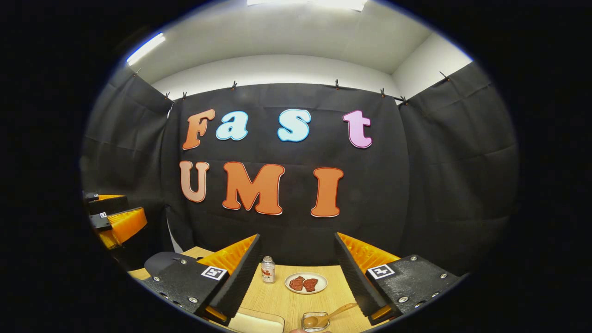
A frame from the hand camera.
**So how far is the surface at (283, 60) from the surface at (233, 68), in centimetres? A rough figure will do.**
59

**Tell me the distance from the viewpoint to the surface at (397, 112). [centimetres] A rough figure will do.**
89

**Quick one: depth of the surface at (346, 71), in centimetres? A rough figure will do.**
130

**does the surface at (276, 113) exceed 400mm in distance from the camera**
yes

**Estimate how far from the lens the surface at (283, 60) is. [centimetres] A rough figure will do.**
128

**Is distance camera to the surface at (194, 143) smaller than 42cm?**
no

